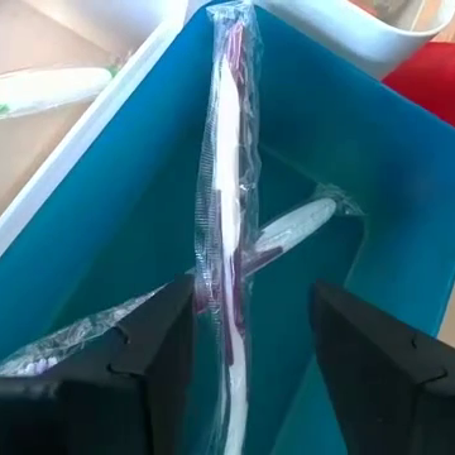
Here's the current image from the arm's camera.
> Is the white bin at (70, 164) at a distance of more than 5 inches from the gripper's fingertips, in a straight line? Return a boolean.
false
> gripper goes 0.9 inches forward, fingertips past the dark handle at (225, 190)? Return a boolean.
false
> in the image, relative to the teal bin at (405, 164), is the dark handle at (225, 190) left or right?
left
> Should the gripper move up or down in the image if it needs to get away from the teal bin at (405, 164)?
down
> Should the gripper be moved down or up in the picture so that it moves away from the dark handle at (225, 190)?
down
